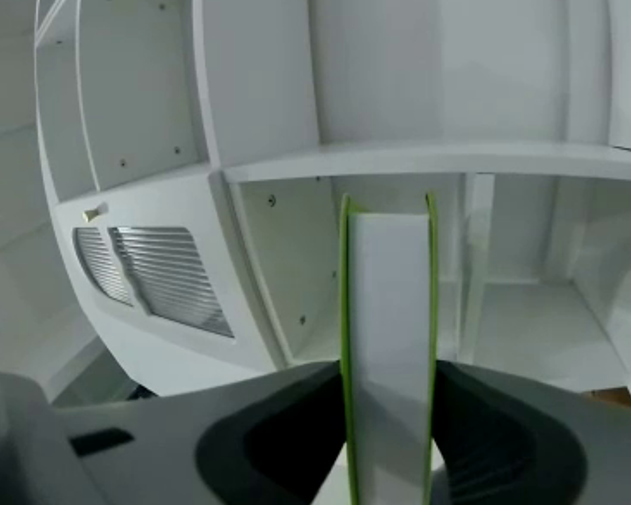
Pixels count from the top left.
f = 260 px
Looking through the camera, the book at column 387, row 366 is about 0.081 m away.
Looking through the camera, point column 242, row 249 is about 0.306 m away.
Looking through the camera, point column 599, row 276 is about 0.253 m away.
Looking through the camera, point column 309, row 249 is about 0.412 m away.
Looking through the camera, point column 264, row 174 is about 0.250 m away.
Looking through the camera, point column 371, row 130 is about 0.410 m away.
